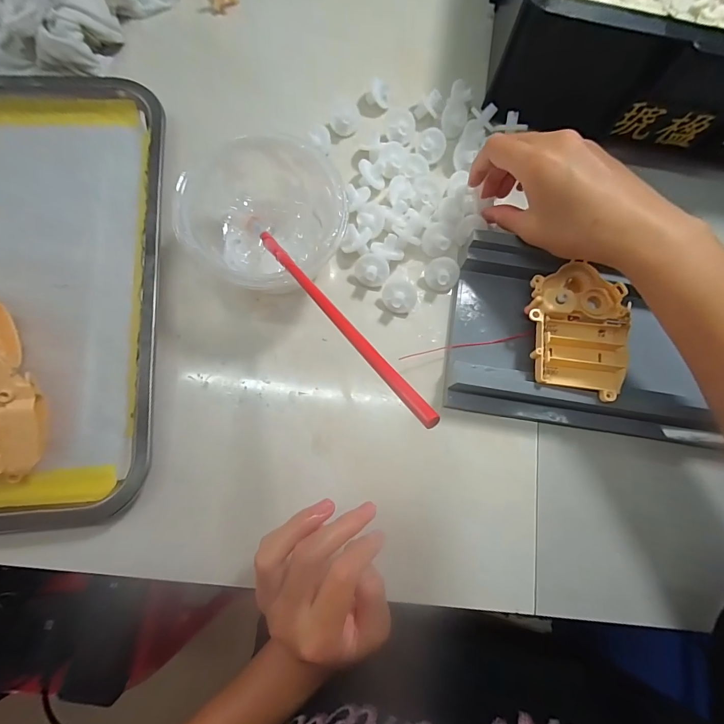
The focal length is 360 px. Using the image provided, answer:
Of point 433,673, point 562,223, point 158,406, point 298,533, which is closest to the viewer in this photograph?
point 298,533

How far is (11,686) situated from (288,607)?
54.6cm

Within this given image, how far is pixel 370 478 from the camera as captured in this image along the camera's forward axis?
276 millimetres

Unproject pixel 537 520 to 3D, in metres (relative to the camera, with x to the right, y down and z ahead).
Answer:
(0.137, 0.123, 0.273)

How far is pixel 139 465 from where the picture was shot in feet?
0.813

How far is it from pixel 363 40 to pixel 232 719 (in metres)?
0.604

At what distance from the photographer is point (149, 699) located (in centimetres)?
52.3

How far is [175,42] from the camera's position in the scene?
0.340 metres

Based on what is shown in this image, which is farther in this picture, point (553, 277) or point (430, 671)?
point (430, 671)

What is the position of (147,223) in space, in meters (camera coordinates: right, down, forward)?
(-0.165, -0.107, 0.280)

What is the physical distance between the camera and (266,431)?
0.272 metres

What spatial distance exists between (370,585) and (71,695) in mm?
538

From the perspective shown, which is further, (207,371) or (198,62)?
(198,62)

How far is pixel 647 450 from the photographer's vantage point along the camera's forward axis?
0.946 feet

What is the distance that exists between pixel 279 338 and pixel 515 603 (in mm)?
269

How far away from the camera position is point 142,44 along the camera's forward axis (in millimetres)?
337

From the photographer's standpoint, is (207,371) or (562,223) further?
(207,371)

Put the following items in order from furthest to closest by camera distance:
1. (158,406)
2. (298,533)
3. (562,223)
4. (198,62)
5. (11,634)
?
(11,634)
(198,62)
(158,406)
(562,223)
(298,533)

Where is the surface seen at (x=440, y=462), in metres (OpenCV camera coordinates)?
(0.063, 0.080, 0.283)

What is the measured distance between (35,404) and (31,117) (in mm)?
258

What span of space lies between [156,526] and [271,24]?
0.467m

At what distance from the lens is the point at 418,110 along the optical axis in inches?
13.05

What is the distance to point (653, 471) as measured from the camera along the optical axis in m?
0.287
